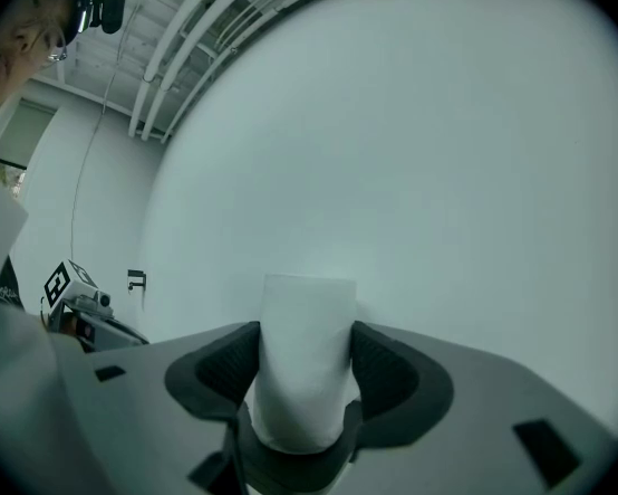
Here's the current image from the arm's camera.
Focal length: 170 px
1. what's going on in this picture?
a gripper is holding a plain white object between its two dark padded fingers in front of a pale wall, with part of a person's face and another device with a black and white marker off to the left.
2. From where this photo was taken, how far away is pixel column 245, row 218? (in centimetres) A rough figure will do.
Approx. 23 cm.
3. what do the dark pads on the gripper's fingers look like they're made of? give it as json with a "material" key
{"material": "rubber or soft plastic"}
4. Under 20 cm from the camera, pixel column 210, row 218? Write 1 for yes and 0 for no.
0
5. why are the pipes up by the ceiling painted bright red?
they aren't red, the pipes by the ceiling are white.
